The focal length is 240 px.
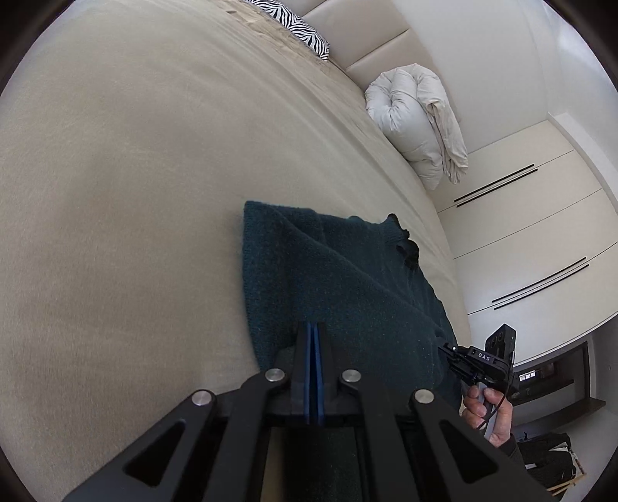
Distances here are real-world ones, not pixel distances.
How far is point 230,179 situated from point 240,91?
0.12 metres

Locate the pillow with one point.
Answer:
(299, 28)

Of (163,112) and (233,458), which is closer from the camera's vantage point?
(233,458)

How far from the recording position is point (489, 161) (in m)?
1.69

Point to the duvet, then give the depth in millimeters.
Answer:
[413, 115], 864 millimeters

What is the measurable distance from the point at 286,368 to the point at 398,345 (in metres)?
0.14

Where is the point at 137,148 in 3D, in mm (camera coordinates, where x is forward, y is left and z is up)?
(80, 82, 56)

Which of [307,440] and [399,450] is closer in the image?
[399,450]

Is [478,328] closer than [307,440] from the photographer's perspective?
No

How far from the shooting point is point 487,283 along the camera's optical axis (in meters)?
1.50

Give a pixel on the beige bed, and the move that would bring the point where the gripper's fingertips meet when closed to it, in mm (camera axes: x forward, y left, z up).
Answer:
(135, 192), offset (-54, 73, 66)

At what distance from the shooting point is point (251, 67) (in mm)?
209

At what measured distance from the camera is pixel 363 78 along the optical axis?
3.790 feet

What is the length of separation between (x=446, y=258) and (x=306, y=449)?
3.094 feet

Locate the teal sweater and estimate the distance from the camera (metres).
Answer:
(347,285), 0.161 metres

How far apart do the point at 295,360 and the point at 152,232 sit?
77mm

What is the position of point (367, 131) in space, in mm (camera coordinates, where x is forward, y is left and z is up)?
(635, -180, 419)

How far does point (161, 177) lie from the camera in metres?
0.09

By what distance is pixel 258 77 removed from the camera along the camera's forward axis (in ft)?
0.69

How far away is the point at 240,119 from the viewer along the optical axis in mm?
153

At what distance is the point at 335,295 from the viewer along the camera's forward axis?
149 mm
